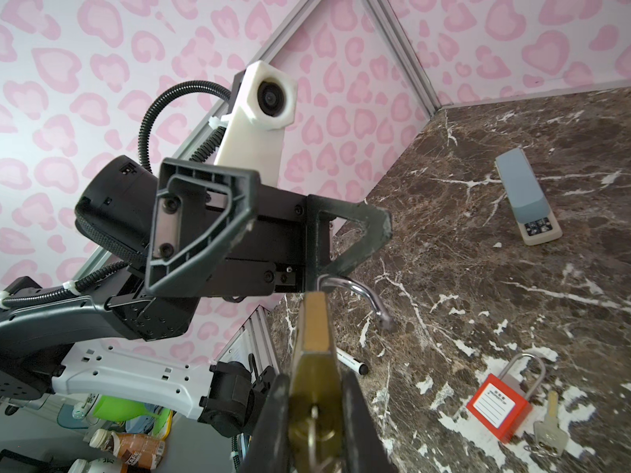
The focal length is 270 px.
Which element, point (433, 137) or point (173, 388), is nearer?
point (173, 388)

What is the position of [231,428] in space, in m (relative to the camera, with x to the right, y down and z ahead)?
(-0.128, 0.273, 0.399)

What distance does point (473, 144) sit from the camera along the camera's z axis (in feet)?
1.79

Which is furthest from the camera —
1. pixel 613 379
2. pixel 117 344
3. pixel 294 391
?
pixel 117 344

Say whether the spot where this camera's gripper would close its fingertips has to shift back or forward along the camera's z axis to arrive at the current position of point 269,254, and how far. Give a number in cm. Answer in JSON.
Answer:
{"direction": "forward", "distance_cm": 8.5}

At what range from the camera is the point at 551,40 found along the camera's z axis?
0.45 m

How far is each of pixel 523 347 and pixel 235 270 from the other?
0.33 meters

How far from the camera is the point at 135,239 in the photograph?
20.4cm

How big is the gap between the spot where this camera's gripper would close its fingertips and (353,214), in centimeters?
8.6

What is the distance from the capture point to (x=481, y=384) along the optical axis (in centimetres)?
30.7

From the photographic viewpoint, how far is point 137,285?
258mm

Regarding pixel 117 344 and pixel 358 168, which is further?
pixel 358 168

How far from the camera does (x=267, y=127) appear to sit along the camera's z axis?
0.591 ft

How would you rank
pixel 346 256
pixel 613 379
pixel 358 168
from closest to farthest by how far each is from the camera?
1. pixel 346 256
2. pixel 613 379
3. pixel 358 168

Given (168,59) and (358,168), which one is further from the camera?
(358,168)

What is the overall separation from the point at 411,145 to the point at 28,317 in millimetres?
763

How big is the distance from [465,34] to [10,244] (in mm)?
1018

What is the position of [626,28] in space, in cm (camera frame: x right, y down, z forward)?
(43.8, -27.4, 37.9)

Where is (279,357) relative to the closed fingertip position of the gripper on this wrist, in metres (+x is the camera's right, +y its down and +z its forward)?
(-0.077, 0.197, 0.485)

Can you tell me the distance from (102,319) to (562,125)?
675mm

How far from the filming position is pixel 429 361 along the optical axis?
1.185 feet

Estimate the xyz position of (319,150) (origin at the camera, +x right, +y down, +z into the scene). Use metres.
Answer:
(0.010, -0.214, 0.707)

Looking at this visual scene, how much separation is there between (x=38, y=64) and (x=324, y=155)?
0.59 metres

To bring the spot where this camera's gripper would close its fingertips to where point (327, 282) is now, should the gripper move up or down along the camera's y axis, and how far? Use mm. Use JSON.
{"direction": "up", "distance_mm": 24}

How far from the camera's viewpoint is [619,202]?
31.8 cm

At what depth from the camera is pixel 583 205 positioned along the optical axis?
0.34 m

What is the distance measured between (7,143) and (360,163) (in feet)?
2.48
